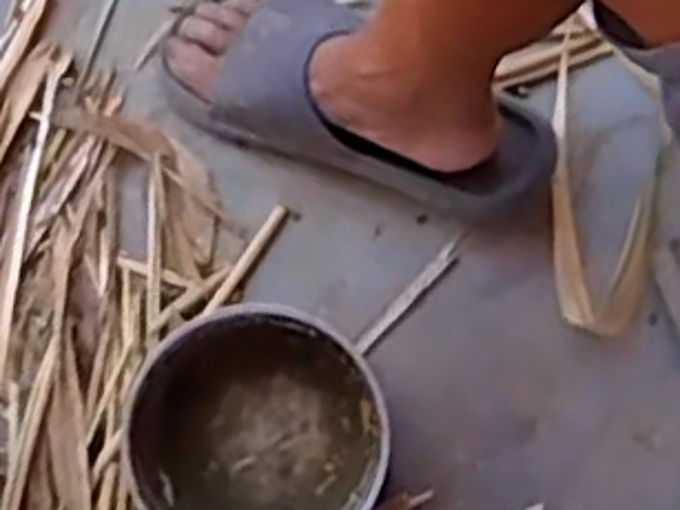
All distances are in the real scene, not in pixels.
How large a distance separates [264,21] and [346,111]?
9.8cm

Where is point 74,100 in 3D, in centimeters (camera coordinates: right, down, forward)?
(-18.1, -10.5, 85.7)

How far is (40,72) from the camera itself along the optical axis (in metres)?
0.85

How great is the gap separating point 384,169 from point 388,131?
47mm

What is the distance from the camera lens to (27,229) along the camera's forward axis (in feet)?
2.80

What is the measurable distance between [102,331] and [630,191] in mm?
373

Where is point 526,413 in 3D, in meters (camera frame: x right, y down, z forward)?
(0.126, 0.106, 0.854)

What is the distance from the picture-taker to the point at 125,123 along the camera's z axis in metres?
0.84

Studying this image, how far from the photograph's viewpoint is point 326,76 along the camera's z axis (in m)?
0.77

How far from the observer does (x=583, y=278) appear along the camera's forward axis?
2.781 feet

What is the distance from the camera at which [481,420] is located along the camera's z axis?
84.9cm

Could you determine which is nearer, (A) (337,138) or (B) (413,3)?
(B) (413,3)

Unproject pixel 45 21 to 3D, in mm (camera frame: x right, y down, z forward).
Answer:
(-206, -164, 879)

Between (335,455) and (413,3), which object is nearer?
(413,3)

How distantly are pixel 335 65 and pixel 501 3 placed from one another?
0.690 ft

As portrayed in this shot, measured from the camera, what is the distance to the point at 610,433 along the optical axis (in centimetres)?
85.7

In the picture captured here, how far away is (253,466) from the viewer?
832mm

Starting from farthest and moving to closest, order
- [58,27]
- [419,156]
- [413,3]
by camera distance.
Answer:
[58,27] > [419,156] > [413,3]

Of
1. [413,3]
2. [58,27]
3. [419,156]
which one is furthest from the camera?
[58,27]

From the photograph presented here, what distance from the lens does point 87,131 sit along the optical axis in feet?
2.77

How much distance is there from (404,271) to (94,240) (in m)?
0.21

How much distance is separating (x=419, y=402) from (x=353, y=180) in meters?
0.16
